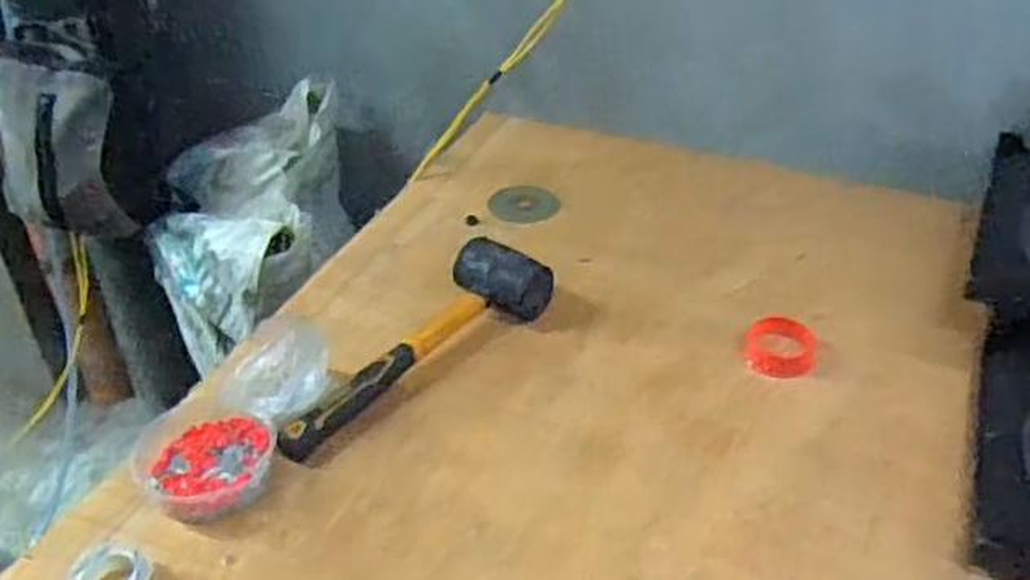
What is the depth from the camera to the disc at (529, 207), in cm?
116.1
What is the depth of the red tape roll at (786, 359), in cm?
90.3
